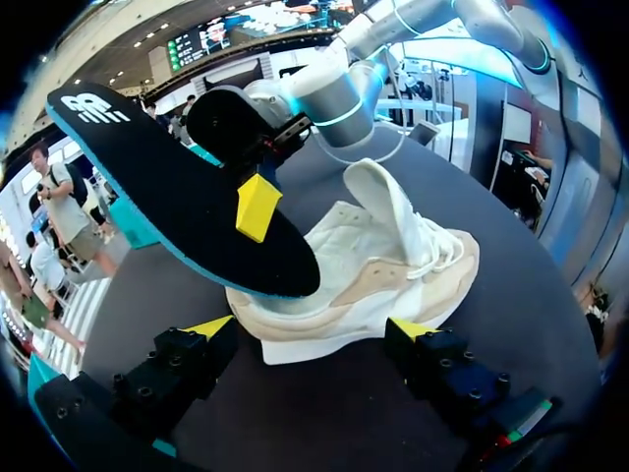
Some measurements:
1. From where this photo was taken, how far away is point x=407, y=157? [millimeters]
543 millimeters
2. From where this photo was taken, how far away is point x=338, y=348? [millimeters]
192 millimeters
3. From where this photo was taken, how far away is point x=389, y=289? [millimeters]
143 millimeters
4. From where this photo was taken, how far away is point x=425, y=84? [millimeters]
1576 millimeters
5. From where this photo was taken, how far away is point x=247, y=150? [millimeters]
172 millimeters
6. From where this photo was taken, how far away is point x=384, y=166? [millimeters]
505 millimeters
